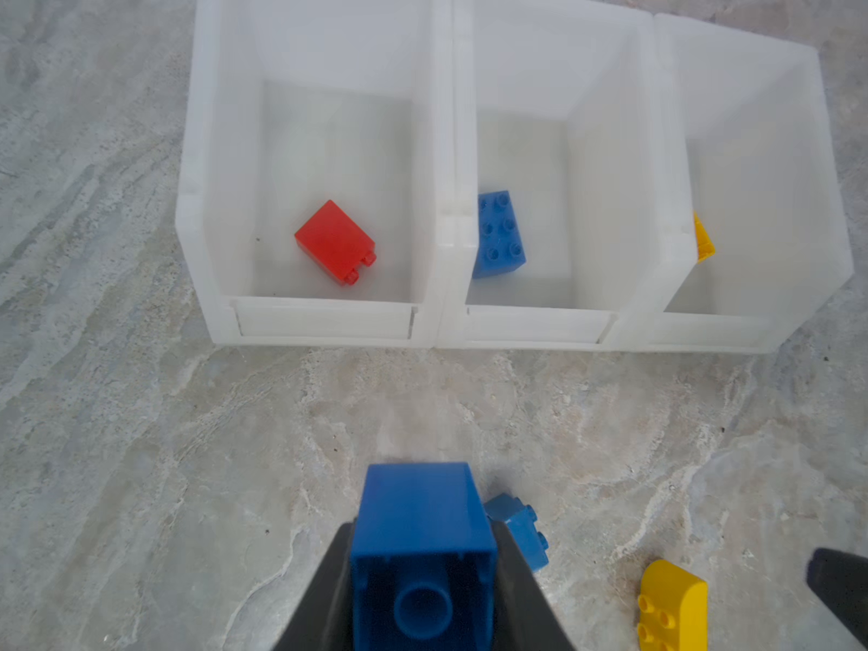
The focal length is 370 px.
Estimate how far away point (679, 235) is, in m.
0.194
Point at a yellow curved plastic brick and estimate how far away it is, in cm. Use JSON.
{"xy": [672, 600], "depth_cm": 22.3}
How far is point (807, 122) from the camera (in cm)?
22.9
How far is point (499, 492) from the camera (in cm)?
23.9
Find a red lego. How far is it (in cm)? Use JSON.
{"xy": [329, 236], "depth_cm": 22.3}
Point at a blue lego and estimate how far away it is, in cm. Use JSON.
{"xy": [423, 557], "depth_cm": 7.3}
